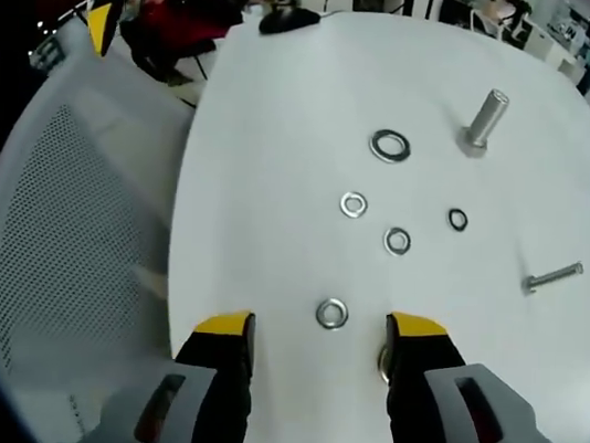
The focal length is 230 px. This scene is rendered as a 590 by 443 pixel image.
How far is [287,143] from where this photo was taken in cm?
18.5

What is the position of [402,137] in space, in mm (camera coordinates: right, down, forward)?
(91, -71, 175)

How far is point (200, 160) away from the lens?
18.9cm

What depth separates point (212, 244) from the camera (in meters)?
0.157

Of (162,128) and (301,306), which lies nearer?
(301,306)

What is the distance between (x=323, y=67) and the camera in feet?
0.750

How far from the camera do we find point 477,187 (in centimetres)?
15.0

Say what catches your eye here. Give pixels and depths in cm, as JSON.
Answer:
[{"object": "small washer", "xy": [332, 314], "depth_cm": 13.0}]

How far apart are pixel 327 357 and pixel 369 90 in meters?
0.237

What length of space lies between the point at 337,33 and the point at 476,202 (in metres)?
0.313

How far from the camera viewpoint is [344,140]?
18.0 cm

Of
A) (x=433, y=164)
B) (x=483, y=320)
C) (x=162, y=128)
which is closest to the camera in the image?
(x=483, y=320)

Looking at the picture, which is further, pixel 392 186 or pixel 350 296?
pixel 392 186

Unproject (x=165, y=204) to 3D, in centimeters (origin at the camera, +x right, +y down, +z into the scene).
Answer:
(-11.6, -1.4, 18.6)

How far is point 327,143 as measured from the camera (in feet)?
0.591

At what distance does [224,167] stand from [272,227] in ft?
0.224

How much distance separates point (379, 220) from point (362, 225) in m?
0.012

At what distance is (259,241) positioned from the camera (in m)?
0.154
